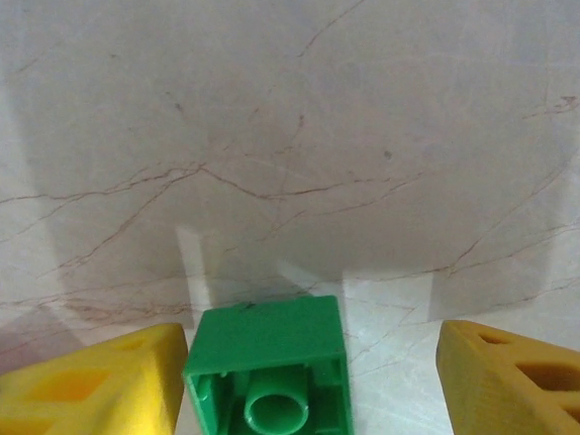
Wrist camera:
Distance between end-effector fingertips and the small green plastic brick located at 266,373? approx. 0.015 meters
